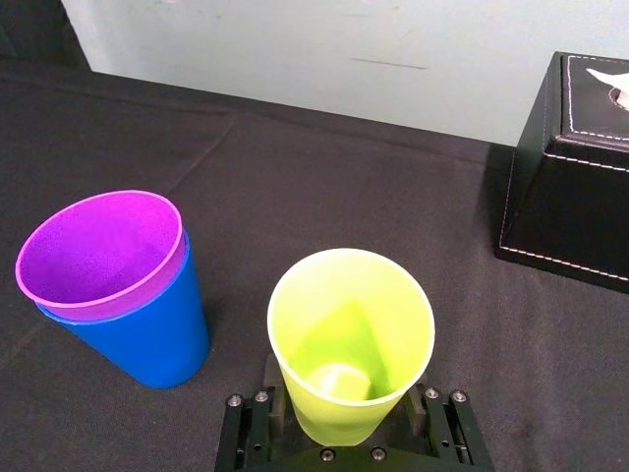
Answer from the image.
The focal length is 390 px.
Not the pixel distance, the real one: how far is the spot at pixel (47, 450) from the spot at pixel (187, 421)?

67 millimetres

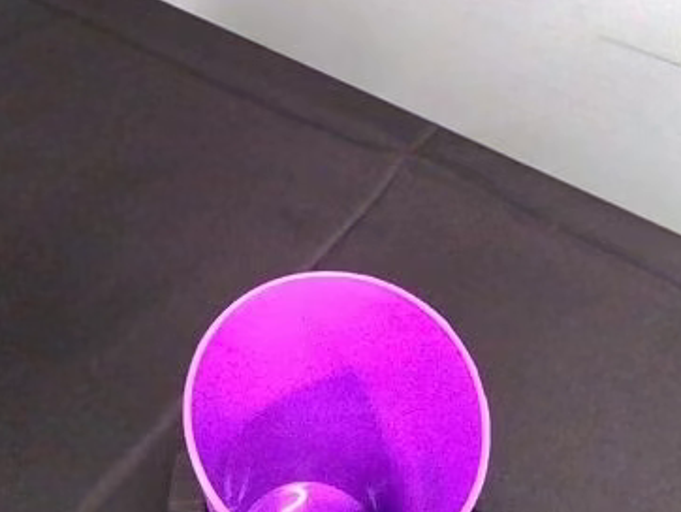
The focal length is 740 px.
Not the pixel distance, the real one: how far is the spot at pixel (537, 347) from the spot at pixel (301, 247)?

121 millimetres

